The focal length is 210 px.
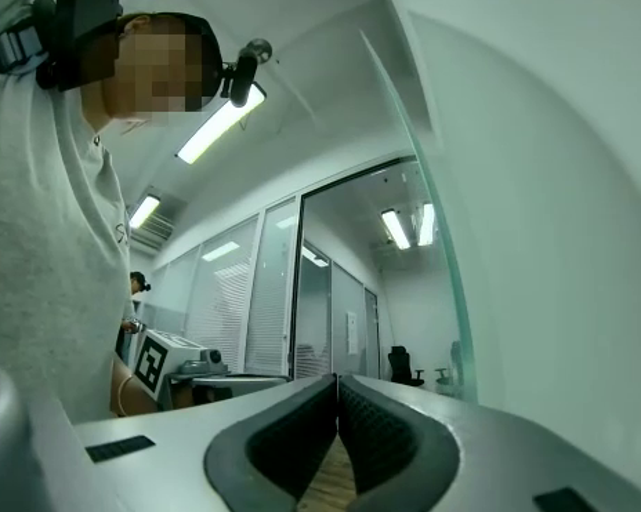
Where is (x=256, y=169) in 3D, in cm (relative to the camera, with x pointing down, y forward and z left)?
(-103.3, 235.5, 76.4)

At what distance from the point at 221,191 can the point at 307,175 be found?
1613mm

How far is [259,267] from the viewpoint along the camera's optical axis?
1.647 meters

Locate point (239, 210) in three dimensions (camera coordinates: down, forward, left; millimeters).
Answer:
(-499, 2189, 876)

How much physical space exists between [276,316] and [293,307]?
0.147 m

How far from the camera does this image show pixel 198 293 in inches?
83.53

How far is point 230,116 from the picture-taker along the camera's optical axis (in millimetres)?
1455

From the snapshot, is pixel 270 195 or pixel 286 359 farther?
pixel 270 195

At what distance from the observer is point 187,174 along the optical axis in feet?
9.800

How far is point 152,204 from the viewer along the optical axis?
8.116ft

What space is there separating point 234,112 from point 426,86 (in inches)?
53.74

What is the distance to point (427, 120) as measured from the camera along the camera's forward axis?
1249 mm

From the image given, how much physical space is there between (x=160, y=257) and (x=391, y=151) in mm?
4271

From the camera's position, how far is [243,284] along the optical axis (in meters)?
1.683

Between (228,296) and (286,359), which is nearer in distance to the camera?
(286,359)

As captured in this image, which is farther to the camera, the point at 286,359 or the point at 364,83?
the point at 364,83

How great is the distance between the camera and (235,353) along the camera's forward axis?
144.7 centimetres

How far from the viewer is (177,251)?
9.793 ft

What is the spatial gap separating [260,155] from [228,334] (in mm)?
2090

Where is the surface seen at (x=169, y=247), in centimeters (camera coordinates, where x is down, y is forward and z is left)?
(-18.2, 336.4, 273.6)

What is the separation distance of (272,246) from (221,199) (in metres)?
1.505
